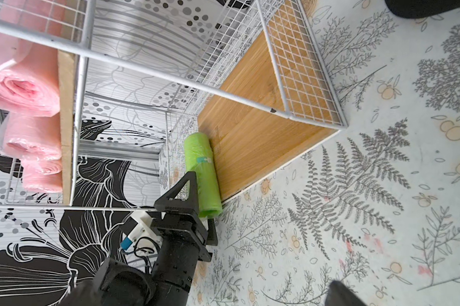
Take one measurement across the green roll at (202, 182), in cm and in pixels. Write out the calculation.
True size ≈ 14.5 cm
Opposite edges: (194, 133), (209, 218)
Apparent size = sqrt((209 - 194)^2 + (218 - 133)^2) = 86 px
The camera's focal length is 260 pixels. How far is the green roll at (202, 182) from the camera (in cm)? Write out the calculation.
Distance = focal length * true size / apparent size = 260 * 14.5 / 86 = 43.8 cm
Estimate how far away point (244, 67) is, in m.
0.418
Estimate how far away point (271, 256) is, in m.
0.340
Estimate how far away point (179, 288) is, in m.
0.342
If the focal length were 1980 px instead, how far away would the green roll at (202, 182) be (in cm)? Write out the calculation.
Distance = focal length * true size / apparent size = 1980 * 14.5 / 86 = 333.8 cm
